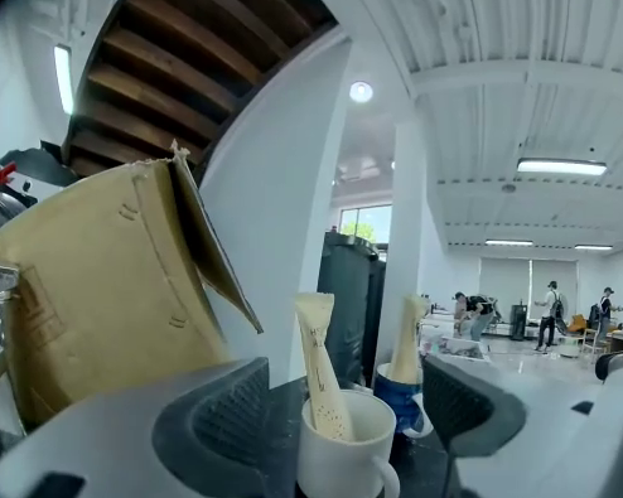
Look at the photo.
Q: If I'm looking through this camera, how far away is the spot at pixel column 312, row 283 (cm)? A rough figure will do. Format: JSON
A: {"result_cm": 69}
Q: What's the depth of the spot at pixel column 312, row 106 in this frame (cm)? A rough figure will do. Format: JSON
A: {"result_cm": 92}
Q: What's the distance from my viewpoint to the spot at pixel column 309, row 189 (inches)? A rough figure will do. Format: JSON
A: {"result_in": 29}
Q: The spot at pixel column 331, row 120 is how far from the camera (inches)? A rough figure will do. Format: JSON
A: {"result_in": 31}
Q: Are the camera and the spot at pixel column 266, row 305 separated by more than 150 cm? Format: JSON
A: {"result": false}
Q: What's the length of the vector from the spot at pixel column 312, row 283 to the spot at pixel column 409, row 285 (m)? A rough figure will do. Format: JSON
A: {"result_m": 0.83}
